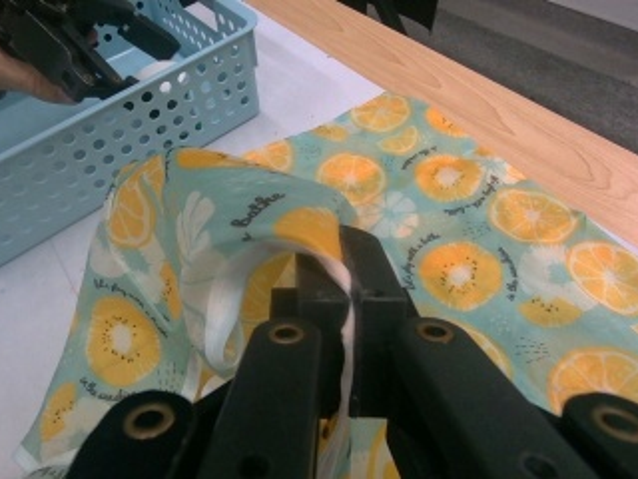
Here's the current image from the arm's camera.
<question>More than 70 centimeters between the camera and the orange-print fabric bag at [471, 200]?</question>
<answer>No</answer>
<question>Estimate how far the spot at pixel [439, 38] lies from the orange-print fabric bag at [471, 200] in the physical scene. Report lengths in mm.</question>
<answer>Roughly 1429 millimeters</answer>
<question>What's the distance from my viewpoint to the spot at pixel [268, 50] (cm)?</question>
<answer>Roughly 43.6 centimeters</answer>
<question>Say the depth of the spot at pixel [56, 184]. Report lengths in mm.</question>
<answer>Roughly 289 millimeters</answer>
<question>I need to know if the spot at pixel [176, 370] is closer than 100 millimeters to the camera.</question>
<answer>No</answer>
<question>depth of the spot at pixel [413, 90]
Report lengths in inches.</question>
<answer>Roughly 16.4 inches</answer>
